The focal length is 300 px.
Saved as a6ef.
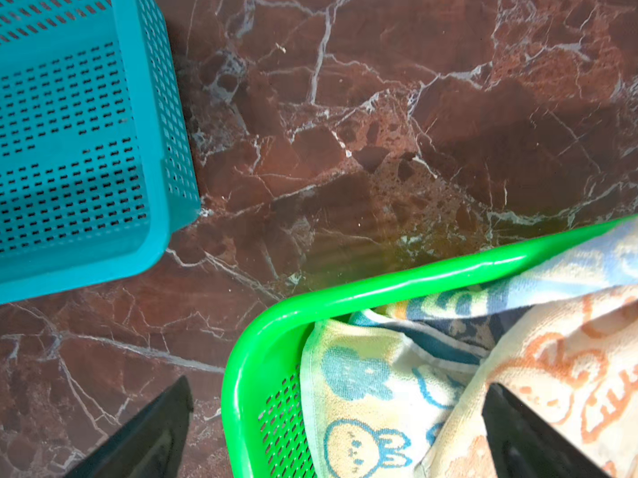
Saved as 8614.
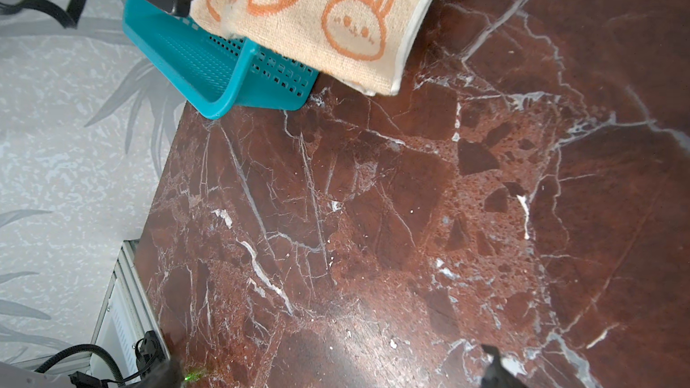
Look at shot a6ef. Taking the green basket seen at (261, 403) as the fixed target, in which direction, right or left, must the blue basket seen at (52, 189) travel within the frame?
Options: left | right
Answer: right
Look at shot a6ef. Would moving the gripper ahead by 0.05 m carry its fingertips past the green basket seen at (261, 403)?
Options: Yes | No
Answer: No
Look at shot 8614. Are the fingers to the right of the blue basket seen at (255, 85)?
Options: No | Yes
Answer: Yes
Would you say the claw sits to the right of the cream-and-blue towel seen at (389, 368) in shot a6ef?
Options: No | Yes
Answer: No
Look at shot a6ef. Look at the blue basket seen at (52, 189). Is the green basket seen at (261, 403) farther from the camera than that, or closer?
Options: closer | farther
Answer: closer
